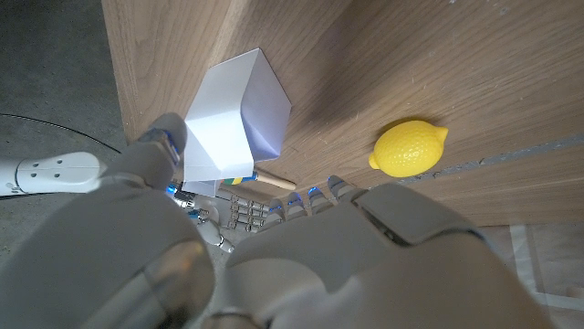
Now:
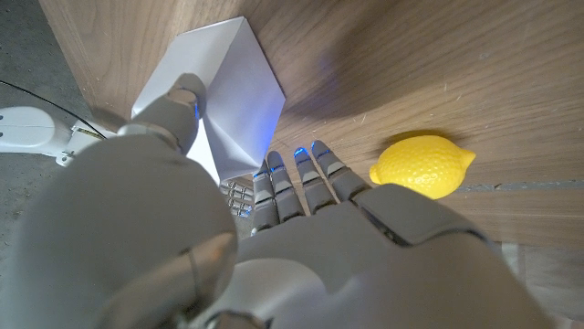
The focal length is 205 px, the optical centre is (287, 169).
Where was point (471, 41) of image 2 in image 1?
[420, 45]
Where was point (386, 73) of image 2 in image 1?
[367, 75]
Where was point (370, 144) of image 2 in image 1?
[367, 138]
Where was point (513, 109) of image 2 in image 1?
[466, 90]
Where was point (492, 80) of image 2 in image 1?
[444, 70]
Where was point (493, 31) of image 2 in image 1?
[432, 37]
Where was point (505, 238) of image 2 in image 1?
[511, 219]
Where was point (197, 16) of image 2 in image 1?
[228, 53]
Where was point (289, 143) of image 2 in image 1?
[299, 147]
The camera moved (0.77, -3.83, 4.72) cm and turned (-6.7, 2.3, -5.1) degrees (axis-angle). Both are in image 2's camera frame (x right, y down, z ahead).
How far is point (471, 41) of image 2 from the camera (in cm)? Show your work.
In image 1: (420, 45)
Lens distortion: small, but non-square pixels can throw off triangulation
Estimated depth ≈ 12.1 cm
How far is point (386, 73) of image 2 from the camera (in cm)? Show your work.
In image 1: (367, 75)
Lens distortion: small, but non-square pixels can throw off triangulation
Estimated depth ≈ 15.5 cm
